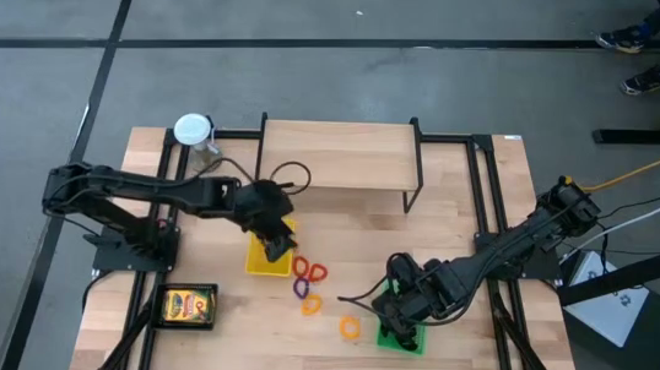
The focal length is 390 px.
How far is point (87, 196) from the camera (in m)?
0.684
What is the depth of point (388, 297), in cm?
81.8
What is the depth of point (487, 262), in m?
0.664
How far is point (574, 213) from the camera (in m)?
0.667
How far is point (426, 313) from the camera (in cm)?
71.4
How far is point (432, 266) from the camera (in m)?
0.860
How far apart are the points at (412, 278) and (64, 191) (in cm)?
67.8
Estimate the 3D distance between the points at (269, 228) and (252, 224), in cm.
4.1
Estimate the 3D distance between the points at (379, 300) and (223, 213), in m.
0.365
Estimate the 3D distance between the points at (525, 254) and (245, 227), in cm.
62.8
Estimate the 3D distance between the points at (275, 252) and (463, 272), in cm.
36.2
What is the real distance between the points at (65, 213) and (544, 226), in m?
0.828
